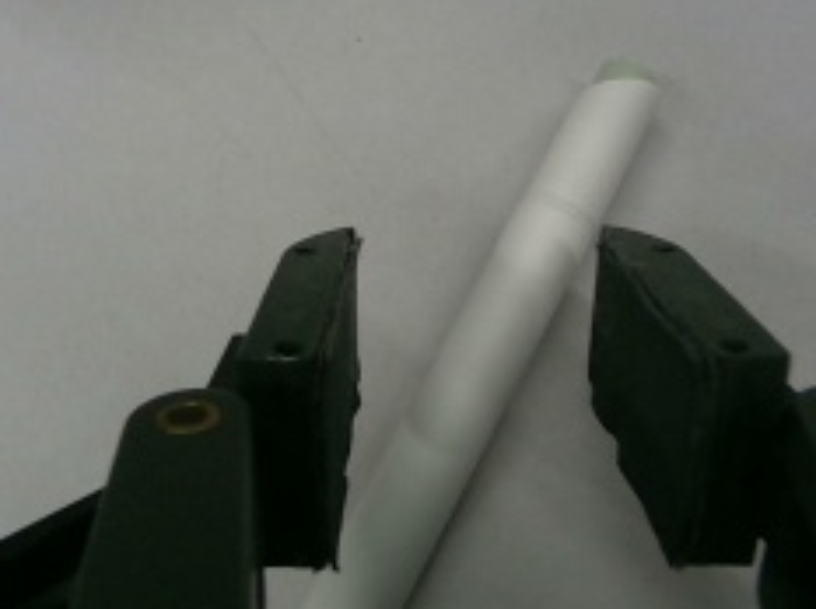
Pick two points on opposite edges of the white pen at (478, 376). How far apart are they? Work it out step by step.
Real size ~ 1.3 cm
Endpoints: (437, 354), (512, 394)
Apparent size = sqrt((512 - 437)**2 + (394 - 354)**2) = 85 px
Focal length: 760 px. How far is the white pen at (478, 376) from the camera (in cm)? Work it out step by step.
Depth = focal length * real size / apparent size = 760 * 1.3 / 85 = 11.6 cm
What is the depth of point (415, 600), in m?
0.11
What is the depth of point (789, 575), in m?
0.07
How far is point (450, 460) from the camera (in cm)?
11.6
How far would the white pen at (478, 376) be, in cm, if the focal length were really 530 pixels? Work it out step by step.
Depth = focal length * real size / apparent size = 530 * 1.3 / 85 = 8.1 cm
